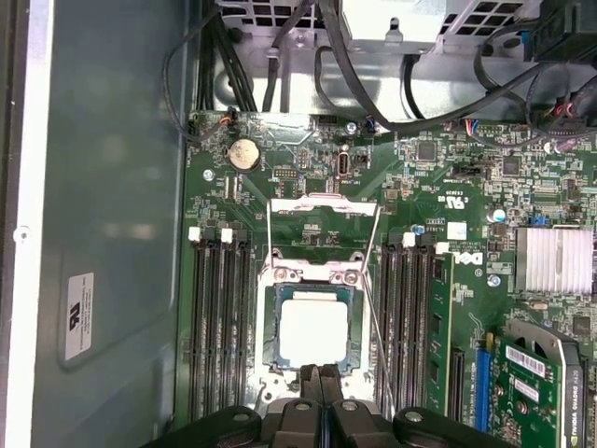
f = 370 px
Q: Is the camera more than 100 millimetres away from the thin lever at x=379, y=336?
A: yes
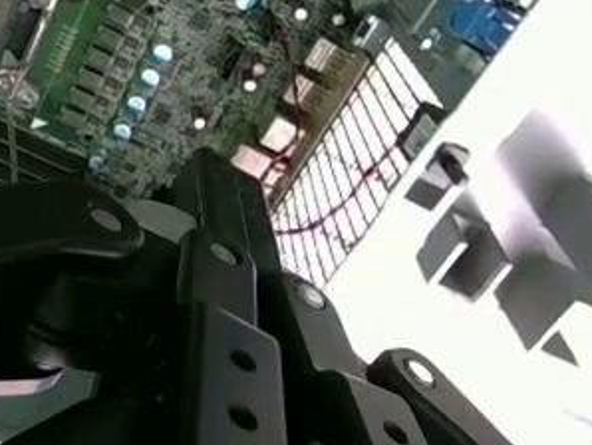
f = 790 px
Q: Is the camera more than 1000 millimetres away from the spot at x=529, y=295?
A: no
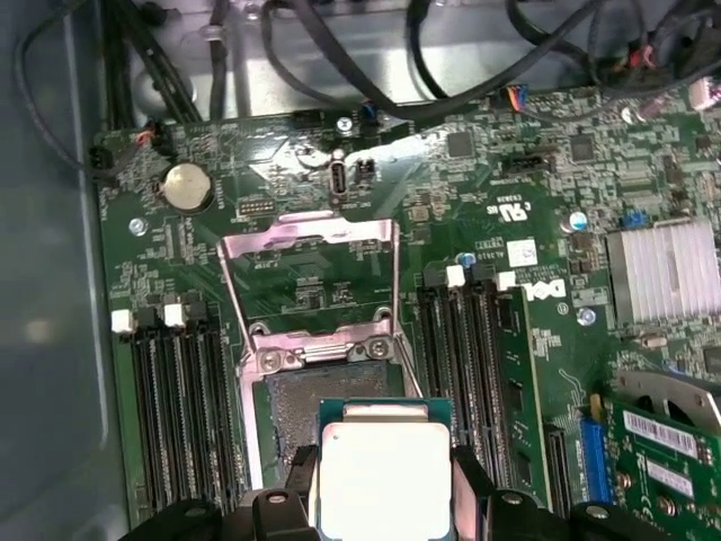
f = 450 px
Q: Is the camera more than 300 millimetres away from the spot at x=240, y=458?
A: no
